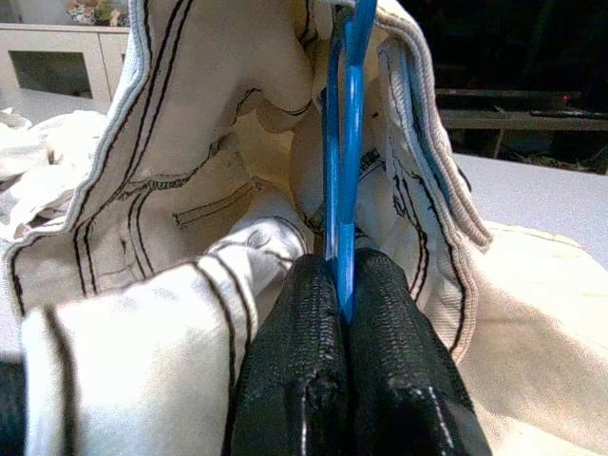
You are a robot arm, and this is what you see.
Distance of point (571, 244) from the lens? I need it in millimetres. about 384mm
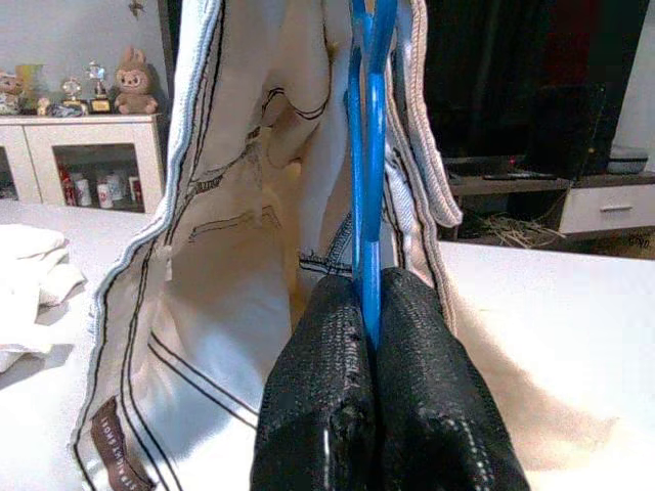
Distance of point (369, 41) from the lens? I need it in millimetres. about 94mm
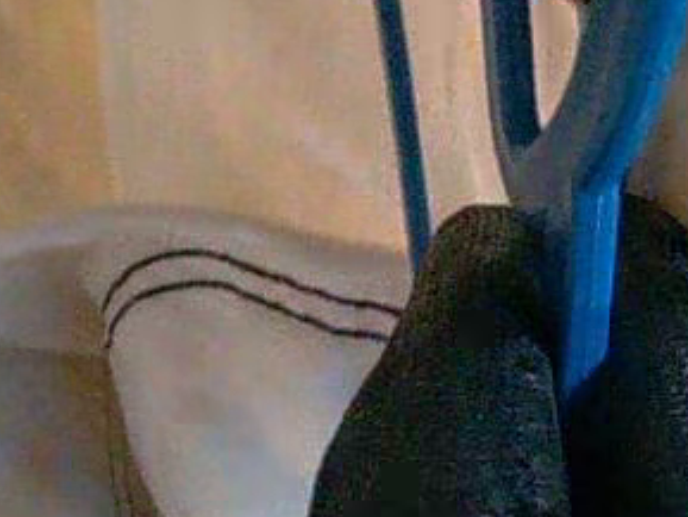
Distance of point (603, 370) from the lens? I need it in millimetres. about 68mm
